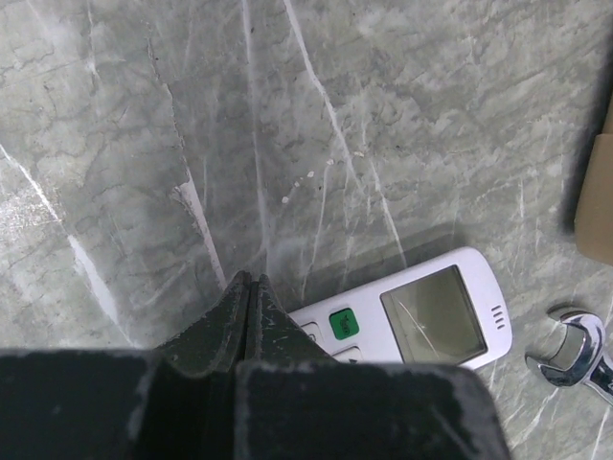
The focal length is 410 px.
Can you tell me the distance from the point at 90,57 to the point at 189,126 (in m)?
0.034

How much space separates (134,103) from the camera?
0.123m

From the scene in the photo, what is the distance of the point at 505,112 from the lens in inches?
7.03

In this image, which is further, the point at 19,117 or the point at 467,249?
the point at 467,249

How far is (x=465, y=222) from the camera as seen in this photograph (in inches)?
7.27

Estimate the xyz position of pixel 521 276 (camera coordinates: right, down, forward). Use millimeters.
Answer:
(102, 22, 206)

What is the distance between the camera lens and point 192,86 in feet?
0.421

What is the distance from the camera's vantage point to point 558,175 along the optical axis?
0.654 ft

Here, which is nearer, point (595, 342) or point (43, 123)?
point (43, 123)

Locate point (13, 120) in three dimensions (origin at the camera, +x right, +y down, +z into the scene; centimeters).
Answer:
(-8.4, -3.2, 11.1)

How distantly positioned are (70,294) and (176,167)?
0.054 m

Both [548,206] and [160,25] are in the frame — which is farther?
[548,206]

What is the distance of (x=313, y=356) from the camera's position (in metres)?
0.080

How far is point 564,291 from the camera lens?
22.1 centimetres

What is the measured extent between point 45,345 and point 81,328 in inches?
0.50

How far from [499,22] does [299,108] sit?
0.090m

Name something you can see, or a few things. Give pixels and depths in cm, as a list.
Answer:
- flat white remote control [430, 310]: 16.3 cm

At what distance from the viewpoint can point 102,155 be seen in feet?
0.403
